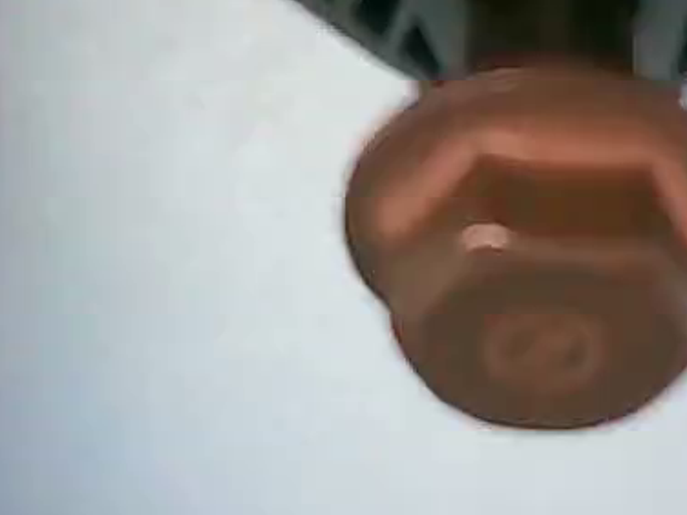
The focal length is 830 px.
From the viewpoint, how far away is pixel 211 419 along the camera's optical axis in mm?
284

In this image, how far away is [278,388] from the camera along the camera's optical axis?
0.937ft

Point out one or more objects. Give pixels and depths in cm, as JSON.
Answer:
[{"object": "copper bolt", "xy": [547, 247], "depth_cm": 5.8}]

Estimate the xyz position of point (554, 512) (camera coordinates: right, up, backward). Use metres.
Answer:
(0.075, -0.090, -0.297)

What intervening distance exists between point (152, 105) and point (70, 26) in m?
0.036

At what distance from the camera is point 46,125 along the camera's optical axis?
27.3 centimetres

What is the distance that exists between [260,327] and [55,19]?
0.400ft

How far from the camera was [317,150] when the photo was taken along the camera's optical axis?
28.2cm

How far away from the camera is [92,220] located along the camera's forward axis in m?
0.277

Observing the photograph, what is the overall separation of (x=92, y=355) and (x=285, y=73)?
0.115 meters

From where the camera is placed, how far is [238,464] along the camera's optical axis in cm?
28.6

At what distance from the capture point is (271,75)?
0.914ft

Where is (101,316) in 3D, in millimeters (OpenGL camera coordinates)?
(-81, -20, -279)

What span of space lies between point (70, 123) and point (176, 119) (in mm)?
34

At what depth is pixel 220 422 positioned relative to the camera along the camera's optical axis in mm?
285
